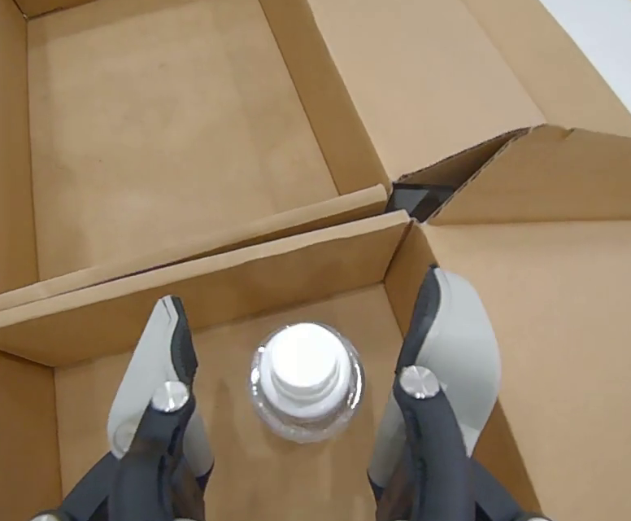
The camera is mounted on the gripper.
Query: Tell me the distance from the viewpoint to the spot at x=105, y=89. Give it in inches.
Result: 12.2 in
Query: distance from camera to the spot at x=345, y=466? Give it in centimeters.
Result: 19.9 cm
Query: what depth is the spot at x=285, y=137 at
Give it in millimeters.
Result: 288 mm
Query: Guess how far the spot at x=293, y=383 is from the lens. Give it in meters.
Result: 0.083 m
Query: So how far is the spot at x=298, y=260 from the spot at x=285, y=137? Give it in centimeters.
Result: 13.5 cm
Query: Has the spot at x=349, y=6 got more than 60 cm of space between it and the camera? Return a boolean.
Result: false
